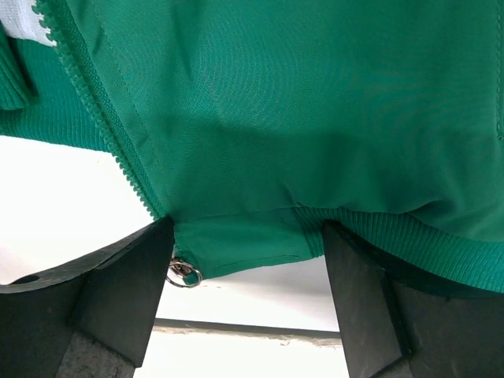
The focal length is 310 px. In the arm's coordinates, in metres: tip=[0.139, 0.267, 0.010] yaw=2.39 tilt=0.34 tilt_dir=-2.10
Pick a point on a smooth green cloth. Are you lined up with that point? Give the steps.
Smooth green cloth: pixel (257, 121)
Going straight down, the gripper lands at: (246, 226)
Offset right in the image ~ 0.007 m
Offset up in the image ~ 0.056 m
Image right, in the arm's axes = (cos(yaw), sin(yaw)) = (cos(2.39), sin(2.39)) = (-0.731, 0.683)
Image up, in the arm's axes = (-sin(yaw), cos(yaw)) = (-0.683, -0.731)
Move = offset right * image right + offset up * image up = 0.007 * (-0.731, 0.683) + 0.056 * (-0.683, -0.731) = (-0.043, -0.036) m
Target = tip + move = (0.139, 0.267) + (-0.043, -0.036) = (0.096, 0.231) m
Distance to move = sqrt((-0.043)**2 + (-0.036)**2) = 0.056 m
Lined up (within 0.02 m)? 0.056 >= 0.02, so no
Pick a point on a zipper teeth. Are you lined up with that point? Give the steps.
Zipper teeth: pixel (74, 74)
Going straight down, the gripper lands at: (246, 226)
Offset right in the image ~ -0.056 m
Offset up in the image ~ 0.071 m
Image right, in the arm's axes = (cos(yaw), sin(yaw)) = (cos(2.39), sin(2.39)) = (-0.731, 0.683)
Image up, in the arm's axes = (-sin(yaw), cos(yaw)) = (-0.683, -0.731)
Move = offset right * image right + offset up * image up = -0.056 * (-0.731, 0.683) + 0.071 * (-0.683, -0.731) = (-0.008, -0.090) m
Target = tip + move = (0.139, 0.267) + (-0.008, -0.090) = (0.131, 0.177) m
Distance to move = sqrt((-0.008)**2 + (-0.090)**2) = 0.090 m
Lined up (within 0.02 m)? 0.090 >= 0.02, so no
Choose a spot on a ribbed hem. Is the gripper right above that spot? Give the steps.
Ribbed hem: pixel (471, 263)
Going straight down, the gripper lands at: (246, 226)
Offset right in the image ~ 0.099 m
Offset up in the image ~ -0.003 m
Image right, in the arm's axes = (cos(yaw), sin(yaw)) = (cos(2.39), sin(2.39)) = (-0.731, 0.683)
Image up, in the arm's axes = (-sin(yaw), cos(yaw)) = (-0.683, -0.731)
Move = offset right * image right + offset up * image up = 0.099 * (-0.731, 0.683) + (-0.003) * (-0.683, -0.731) = (-0.070, 0.070) m
Target = tip + move = (0.139, 0.267) + (-0.070, 0.070) = (0.069, 0.337) m
Distance to move = sqrt((-0.070)**2 + 0.070**2) = 0.099 m
Lined up (within 0.02 m)? 0.099 >= 0.02, so no
